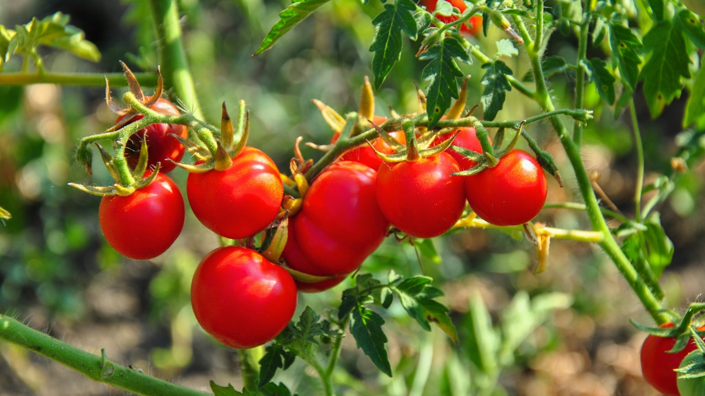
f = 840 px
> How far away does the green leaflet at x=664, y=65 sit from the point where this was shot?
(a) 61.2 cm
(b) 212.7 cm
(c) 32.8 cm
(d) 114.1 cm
c
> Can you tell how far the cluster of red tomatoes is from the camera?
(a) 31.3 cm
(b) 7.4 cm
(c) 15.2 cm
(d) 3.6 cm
a
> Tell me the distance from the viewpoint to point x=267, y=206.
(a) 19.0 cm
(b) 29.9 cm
b
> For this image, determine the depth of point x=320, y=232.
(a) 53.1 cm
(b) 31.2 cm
b
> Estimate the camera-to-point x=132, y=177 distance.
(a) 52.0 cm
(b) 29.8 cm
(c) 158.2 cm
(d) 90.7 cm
b
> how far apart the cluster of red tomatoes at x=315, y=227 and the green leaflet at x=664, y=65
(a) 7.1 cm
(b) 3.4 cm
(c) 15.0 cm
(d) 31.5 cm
c
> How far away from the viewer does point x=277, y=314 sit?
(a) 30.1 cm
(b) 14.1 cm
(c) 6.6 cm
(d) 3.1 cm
a
